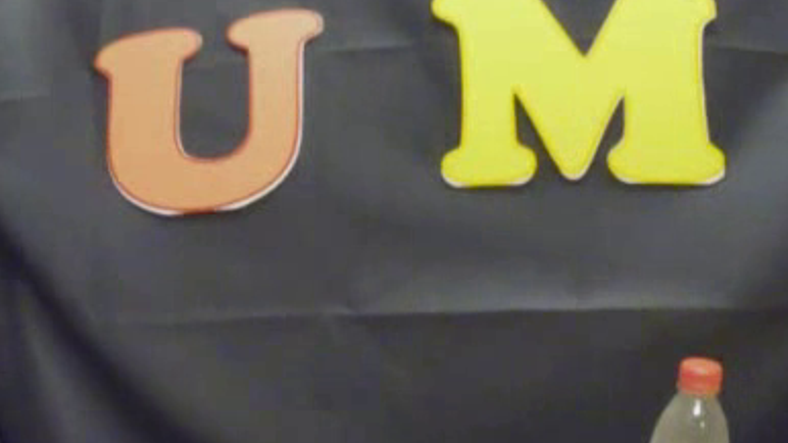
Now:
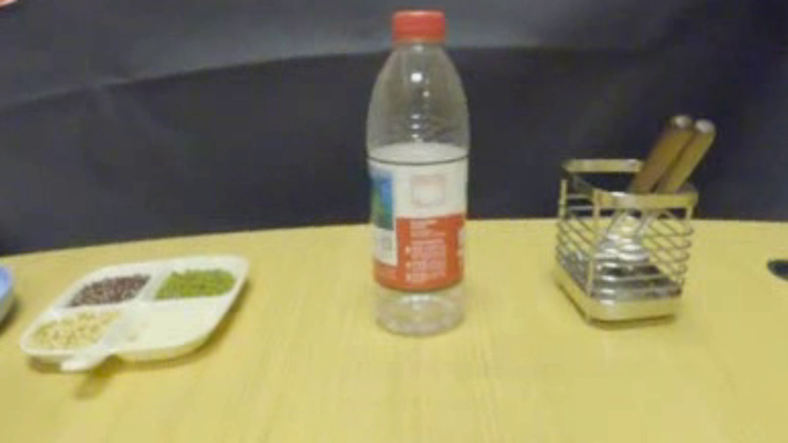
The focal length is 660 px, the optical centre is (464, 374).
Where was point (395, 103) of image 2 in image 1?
[674, 432]
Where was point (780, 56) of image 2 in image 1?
out of view
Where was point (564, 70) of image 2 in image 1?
[753, 322]
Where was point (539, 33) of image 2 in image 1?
[734, 288]
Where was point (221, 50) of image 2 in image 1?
[451, 293]
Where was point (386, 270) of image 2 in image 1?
out of view
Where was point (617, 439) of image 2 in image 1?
out of view
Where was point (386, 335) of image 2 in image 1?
out of view
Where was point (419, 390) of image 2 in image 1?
out of view
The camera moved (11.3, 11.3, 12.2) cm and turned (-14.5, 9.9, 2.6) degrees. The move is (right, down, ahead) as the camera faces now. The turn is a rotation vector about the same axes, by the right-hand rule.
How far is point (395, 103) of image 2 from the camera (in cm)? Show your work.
In image 1: (674, 432)
Lens distortion: too large to triangulate
Depth ≈ 36.2 cm
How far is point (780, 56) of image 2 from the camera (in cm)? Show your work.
In image 1: out of view, so can't triangulate
Depth ≈ 70.6 cm
